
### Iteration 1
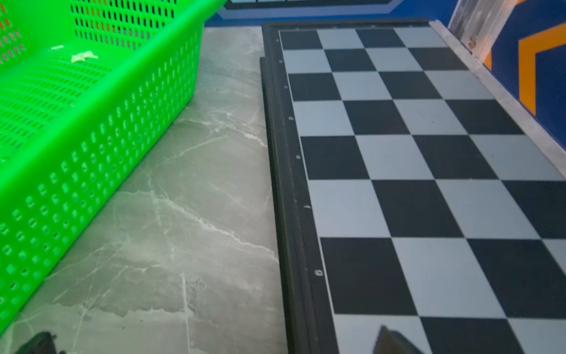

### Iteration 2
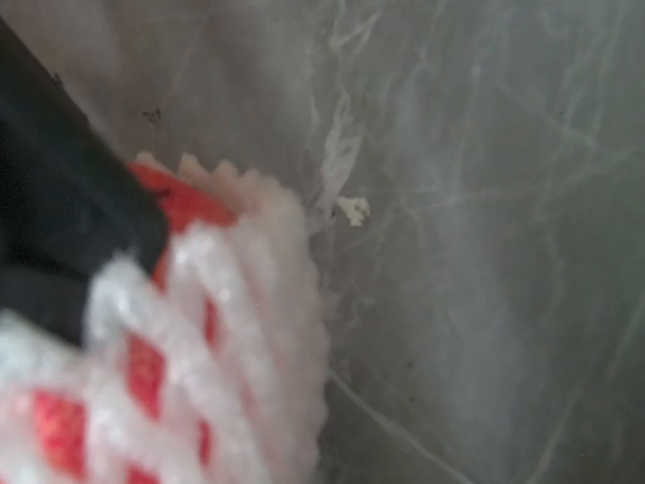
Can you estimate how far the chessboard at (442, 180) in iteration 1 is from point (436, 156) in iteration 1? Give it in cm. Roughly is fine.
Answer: 2 cm
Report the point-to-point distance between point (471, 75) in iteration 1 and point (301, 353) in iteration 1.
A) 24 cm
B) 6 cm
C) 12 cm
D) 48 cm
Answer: A
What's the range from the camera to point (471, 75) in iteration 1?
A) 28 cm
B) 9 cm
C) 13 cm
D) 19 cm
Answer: A
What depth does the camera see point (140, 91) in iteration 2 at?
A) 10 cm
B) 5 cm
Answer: A
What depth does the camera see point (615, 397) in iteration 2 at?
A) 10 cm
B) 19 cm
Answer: A
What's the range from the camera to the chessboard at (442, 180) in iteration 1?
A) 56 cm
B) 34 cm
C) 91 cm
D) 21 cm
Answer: D
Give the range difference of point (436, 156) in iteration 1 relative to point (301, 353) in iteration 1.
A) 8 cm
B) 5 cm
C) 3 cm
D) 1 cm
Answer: A
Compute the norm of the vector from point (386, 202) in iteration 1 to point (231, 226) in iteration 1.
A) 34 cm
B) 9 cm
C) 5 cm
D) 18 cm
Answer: B
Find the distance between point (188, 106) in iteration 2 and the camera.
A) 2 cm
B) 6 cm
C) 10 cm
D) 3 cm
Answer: C
